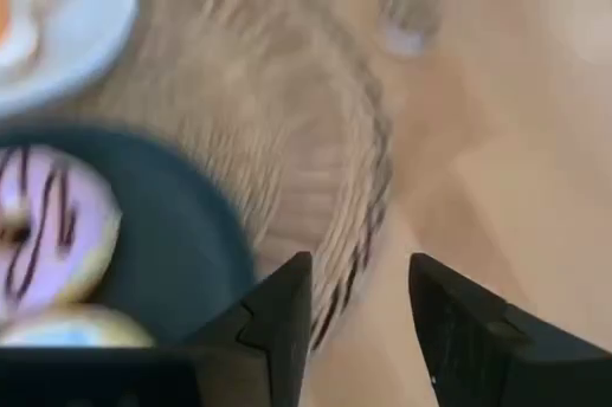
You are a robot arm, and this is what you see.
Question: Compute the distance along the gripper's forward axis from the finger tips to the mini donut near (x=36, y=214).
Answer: approx. 71 millimeters

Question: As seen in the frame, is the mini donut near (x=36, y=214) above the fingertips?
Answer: yes

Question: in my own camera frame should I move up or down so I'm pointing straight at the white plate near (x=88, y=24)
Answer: up

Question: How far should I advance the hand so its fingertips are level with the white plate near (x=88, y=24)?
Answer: approx. 178 millimeters

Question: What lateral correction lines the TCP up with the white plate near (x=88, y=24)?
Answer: 169 millimeters left

